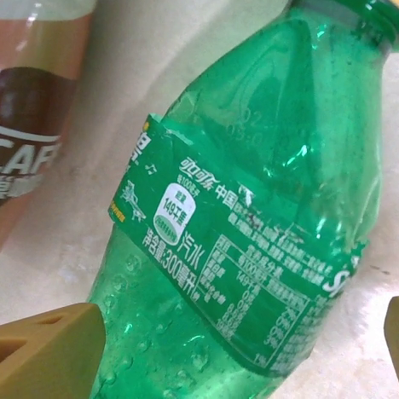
hmm, the brown-labelled bottle at (12, 160)... left of my hand or right? Tell me briefly.
Easy: left.

How far are the tips of the gripper jaws from the green plastic bottle at (250, 203)? Tell me briefly.
The fingertips are 3.9 cm from the green plastic bottle at (250, 203).

Where is the brown-labelled bottle at (12, 160) vertically relative to where my hand is pointing, in the wrist camera image? Tell me briefly.
4.1 cm up relative to the gripper axis.

